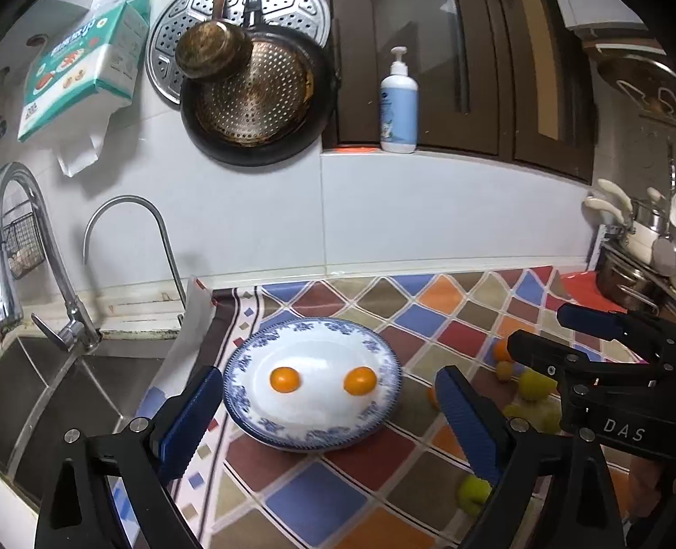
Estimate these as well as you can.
| farther from viewpoint the pump bottle near x=398, y=108 vs the blue-and-white plate near x=243, y=377 | The pump bottle. |
| pixel x=444, y=249/pixel x=169, y=232 farther from lens | Pixel x=444, y=249. |
| pixel x=314, y=60–the blue-and-white plate near x=243, y=377 distance | 42.2 centimetres. |
| distance from camera to pixel x=447, y=442 | 22.9 centimetres. |
| Euclidean distance the pump bottle near x=398, y=108 to pixel x=169, y=232 | 42.6 centimetres. |
